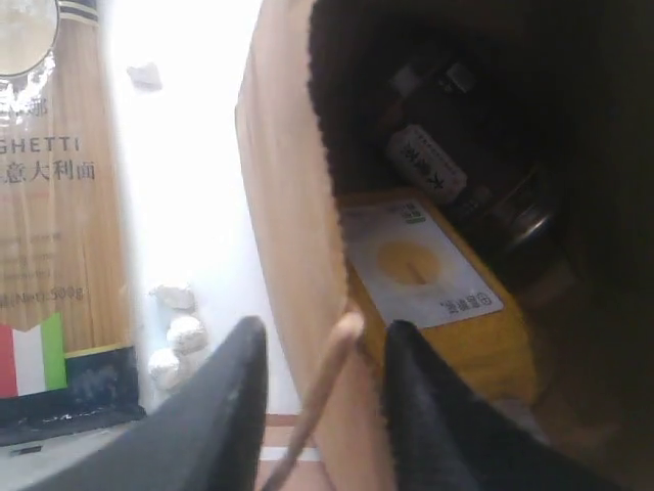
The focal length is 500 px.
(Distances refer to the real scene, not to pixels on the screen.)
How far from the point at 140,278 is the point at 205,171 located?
2.93 inches

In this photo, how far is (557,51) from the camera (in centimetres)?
26.7

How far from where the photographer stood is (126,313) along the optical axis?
0.27 m

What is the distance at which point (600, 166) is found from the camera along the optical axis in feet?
0.89

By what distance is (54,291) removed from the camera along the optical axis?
0.25 meters

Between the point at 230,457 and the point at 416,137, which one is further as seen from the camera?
the point at 416,137

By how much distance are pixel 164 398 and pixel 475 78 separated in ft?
0.82

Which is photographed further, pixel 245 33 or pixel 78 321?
pixel 245 33

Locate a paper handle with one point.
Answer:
(332, 380)

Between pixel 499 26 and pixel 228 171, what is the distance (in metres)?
0.18

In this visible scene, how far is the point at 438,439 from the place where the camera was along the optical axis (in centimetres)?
7.2

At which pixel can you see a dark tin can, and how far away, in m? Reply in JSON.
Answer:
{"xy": [516, 219], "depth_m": 0.278}

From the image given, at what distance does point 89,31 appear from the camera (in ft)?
0.96

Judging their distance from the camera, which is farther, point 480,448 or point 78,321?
point 78,321

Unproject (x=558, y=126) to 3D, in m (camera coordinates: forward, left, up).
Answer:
(0.289, -0.132, 0.056)

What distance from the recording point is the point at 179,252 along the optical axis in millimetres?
296

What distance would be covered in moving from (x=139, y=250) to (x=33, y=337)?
6.9cm

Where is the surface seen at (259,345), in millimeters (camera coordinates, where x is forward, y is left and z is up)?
(103, 14, -25)

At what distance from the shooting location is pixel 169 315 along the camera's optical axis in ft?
0.94

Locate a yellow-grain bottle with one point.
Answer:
(429, 277)
